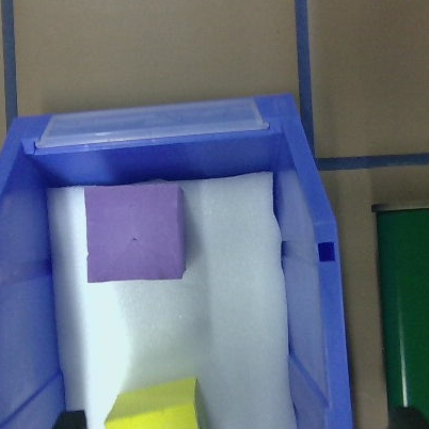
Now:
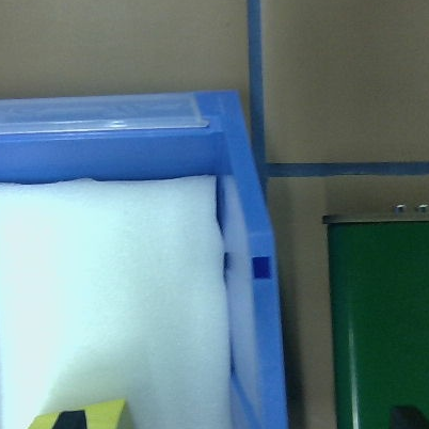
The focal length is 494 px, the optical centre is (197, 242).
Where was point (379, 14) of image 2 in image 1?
[418, 16]
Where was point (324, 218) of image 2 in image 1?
[373, 206]
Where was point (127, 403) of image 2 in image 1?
[198, 381]
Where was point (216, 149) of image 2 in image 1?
[274, 150]
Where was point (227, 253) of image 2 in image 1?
[285, 242]
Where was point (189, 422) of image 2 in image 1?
[254, 394]
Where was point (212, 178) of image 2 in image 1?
[270, 174]
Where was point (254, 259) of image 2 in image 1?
[320, 245]
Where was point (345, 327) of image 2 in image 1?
[396, 305]
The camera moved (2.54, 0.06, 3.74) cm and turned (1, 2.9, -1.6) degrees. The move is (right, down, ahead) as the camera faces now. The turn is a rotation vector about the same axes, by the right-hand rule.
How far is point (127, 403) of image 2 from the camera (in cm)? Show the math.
Same point in image 1: (198, 381)
Lens distortion: small
Without the rotation = (198, 381) rotated by (-1, -2.9, 1.6) degrees = (169, 390)
Disparity in x = 169 - 127 = 42 px
Pixels from centre = 169 - 197 = -28 px
Depth = (focal length * move right - pixels from centre * move ahead) / disparity = (494 * 2.54 - (-28) * 3.74) / 42 = (1254.76 - (-104.72)) / 42 = 1359.48 / 42 = 32.4 cm
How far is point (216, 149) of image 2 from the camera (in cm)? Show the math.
Same point in image 1: (274, 150)
Lens distortion: small
Without the rotation = (274, 150) rotated by (-1, -2.9, 1.6) degrees = (251, 161)
Disparity in x = 251 - 216 = 35 px
Pixels from centre = 251 - 197 = 54 px
Depth = (focal length * move right - pixels from centre * move ahead) / disparity = (494 * 2.54 - 54 * 3.74) / 35 = (1254.76 - 201.96) / 35 = 1052.8 / 35 = 30.1 cm
